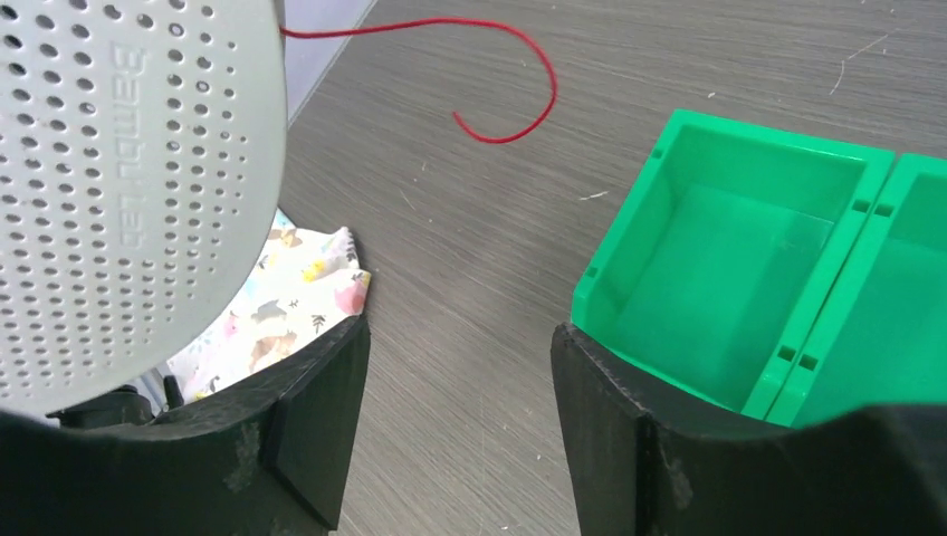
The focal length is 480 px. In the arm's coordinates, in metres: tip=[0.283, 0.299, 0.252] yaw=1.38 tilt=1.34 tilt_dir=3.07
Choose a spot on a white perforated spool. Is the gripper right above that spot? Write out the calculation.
White perforated spool: pixel (143, 86)
Where the gripper would land: (607, 425)
Error right in the image ~ -0.016 m
Error up in the image ~ 0.021 m
Image right, in the arm's axes = (cos(yaw), sin(yaw)) = (cos(1.38), sin(1.38)) = (0.190, 0.982)
Image up, in the arm's axes = (-sin(yaw), cos(yaw)) = (-0.982, 0.190)
Move = error right * image right + error up * image up = -0.016 * (0.190, 0.982) + 0.021 * (-0.982, 0.190) = (-0.024, -0.012) m
Target = tip + move = (0.283, 0.299) + (-0.024, -0.012) = (0.259, 0.287) m
Distance to move = sqrt((-0.024)**2 + (-0.012)**2) = 0.027 m
Lined up (within 0.02 m)? 0.027 >= 0.02, so no
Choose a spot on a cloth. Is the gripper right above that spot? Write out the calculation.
Cloth: pixel (304, 290)
Where the gripper would land: (607, 425)
Error right in the image ~ -0.262 m
Error up in the image ~ 0.135 m
Image right, in the arm's axes = (cos(yaw), sin(yaw)) = (cos(1.38), sin(1.38)) = (0.190, 0.982)
Image up, in the arm's axes = (-sin(yaw), cos(yaw)) = (-0.982, 0.190)
Move = error right * image right + error up * image up = -0.262 * (0.190, 0.982) + 0.135 * (-0.982, 0.190) = (-0.182, -0.232) m
Target = tip + move = (0.283, 0.299) + (-0.182, -0.232) = (0.101, 0.067) m
Distance to move = sqrt((-0.182)**2 + (-0.232)**2) = 0.295 m
Lined up (within 0.02 m)? 0.295 >= 0.02, so no
